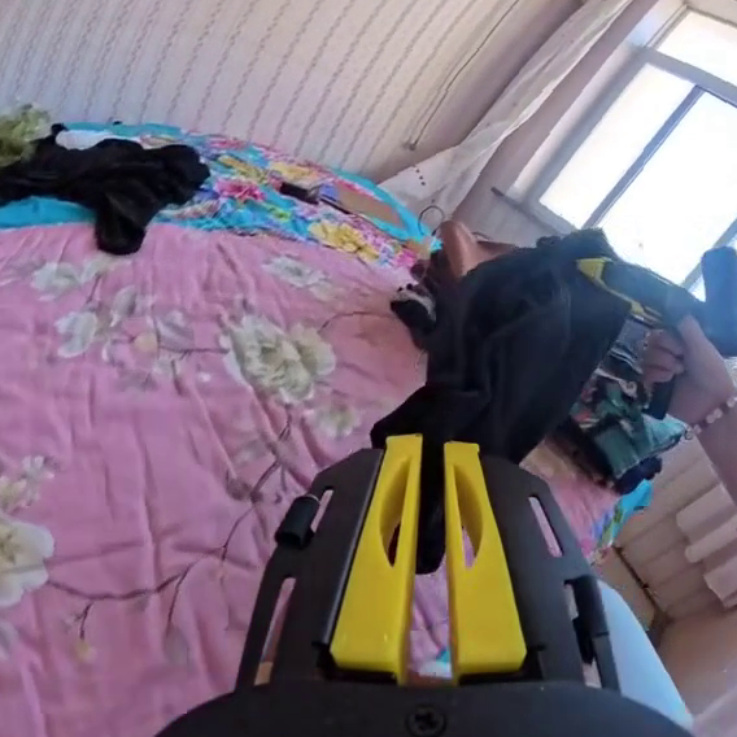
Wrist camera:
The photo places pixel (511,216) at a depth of 67.1 in.
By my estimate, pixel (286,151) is 60.9 in from the camera.
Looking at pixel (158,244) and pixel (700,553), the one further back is pixel (700,553).
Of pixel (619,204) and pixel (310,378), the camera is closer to pixel (310,378).
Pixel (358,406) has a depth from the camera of 18.1 in.
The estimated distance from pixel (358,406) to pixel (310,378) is 2.8 in.
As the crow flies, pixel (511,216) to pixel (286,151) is 44.5 in.
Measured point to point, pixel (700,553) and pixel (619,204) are 63.4 in apart.
